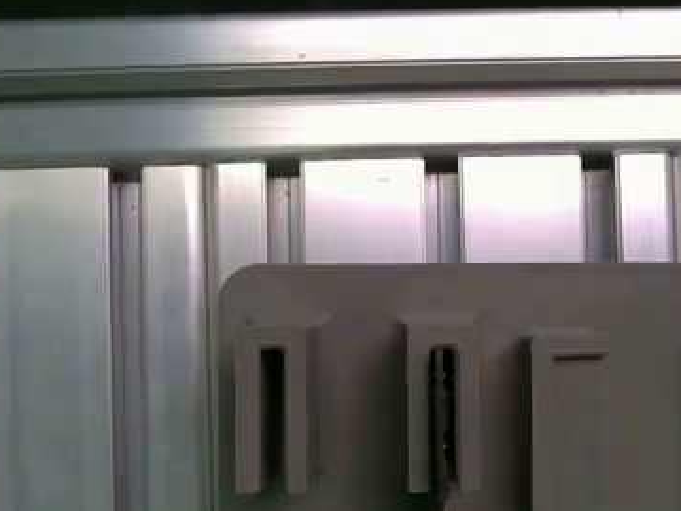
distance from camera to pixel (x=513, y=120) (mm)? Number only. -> 189
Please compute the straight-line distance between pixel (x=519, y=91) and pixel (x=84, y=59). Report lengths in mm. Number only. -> 109
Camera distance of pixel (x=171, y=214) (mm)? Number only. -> 192
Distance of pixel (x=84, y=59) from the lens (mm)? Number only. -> 195
